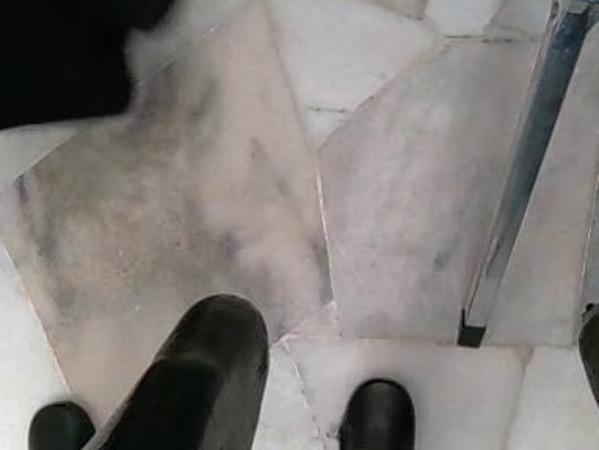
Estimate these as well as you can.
Does the spot at pixel x=228, y=333 lie farther from the camera than the marble floor @ x=377, y=179?
no
What distance is the spot at pixel x=566, y=187 from the camera at (centimeters)? Roughly is fine.
63
Tell me how far into the scene the spot at pixel x=463, y=394 sits, measured from the camera. Use centimeters. Roughly is fine.
62
Compute the norm of the vector from the marble floor @ x=377, y=179 to the spot at pixel x=286, y=193. Use centimeters. Roughly is fine.
10
what depth is the spot at pixel x=384, y=290 at
Use centimeters. Roughly is fine.
64
Calculate the distance from the spot at pixel x=228, y=333 to the spot at pixel x=261, y=170. Use centimeters. Roughly is fine.
59
What depth does the camera see the spot at pixel x=286, y=193 at (centimeters)? Roughly is fine.
66
